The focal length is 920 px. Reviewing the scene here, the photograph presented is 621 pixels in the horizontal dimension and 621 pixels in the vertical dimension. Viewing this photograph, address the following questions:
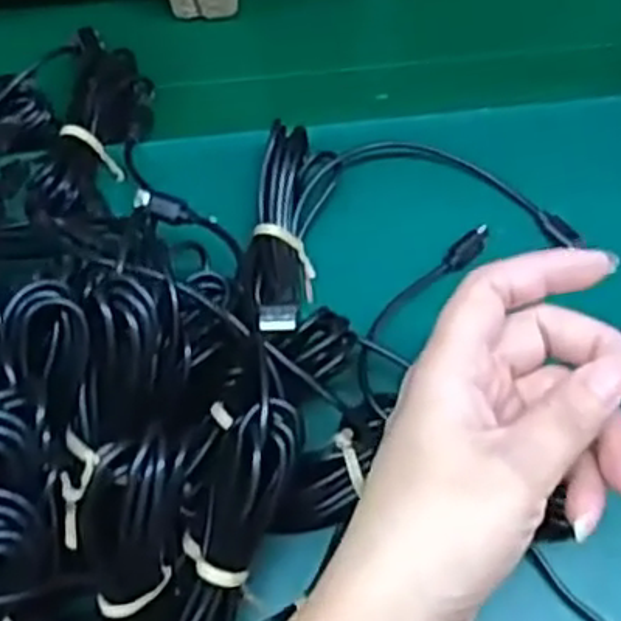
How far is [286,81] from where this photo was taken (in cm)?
51.6

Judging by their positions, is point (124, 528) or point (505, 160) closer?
point (124, 528)

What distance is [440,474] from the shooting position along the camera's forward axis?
0.849 ft

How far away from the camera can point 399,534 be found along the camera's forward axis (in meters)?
0.257

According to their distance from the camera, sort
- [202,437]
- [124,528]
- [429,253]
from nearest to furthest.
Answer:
[124,528] < [202,437] < [429,253]

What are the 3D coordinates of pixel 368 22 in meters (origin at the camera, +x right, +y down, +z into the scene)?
(0.033, -0.164, 0.509)

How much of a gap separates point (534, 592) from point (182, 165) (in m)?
0.234

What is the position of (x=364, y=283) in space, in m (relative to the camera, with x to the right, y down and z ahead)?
(0.023, -0.013, 0.397)

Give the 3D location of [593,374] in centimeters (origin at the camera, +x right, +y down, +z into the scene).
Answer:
(8.8, 1.9, 28.5)

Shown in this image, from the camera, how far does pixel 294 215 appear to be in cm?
39.7

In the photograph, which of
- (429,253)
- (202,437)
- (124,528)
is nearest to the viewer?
(124,528)

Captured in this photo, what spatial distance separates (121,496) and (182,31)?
0.295 meters

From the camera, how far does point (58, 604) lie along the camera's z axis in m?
0.336

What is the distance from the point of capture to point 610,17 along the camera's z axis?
486mm

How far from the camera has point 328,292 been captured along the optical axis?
394 millimetres

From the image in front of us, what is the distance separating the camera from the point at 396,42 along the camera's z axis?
20.22 inches

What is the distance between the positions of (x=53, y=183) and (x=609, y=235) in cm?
25.2

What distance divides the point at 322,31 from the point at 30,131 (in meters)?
0.180

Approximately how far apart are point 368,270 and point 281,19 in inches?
7.21

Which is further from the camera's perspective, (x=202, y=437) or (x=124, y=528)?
(x=202, y=437)

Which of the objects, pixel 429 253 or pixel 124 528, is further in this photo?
pixel 429 253

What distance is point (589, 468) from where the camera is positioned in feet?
0.973
